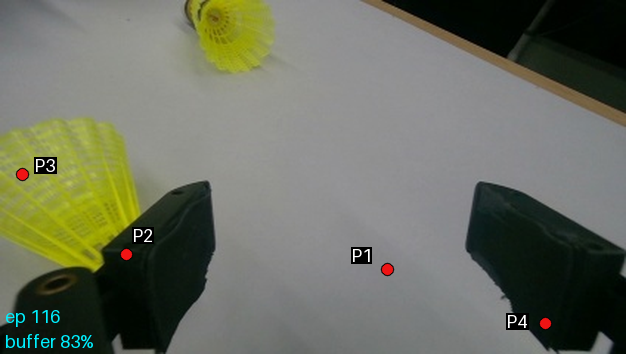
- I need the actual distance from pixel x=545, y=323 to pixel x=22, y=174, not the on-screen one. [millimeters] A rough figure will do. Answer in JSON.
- {"estimate_mm": 164}
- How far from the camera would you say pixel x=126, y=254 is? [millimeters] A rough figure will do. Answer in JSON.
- {"estimate_mm": 61}
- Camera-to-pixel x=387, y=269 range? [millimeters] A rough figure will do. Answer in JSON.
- {"estimate_mm": 173}
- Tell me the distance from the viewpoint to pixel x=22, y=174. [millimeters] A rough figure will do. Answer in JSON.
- {"estimate_mm": 114}
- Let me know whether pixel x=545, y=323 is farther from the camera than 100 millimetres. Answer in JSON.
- {"estimate": false}
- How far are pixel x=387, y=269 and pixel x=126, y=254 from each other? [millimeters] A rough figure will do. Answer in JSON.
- {"estimate_mm": 139}
